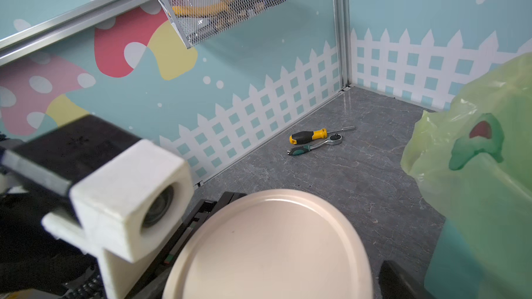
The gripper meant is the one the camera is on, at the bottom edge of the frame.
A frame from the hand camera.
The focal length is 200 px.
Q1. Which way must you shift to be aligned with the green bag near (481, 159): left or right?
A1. Right.

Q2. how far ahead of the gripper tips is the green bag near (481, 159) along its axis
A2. 3.9cm.

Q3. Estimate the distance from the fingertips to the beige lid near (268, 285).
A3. 2.3cm.

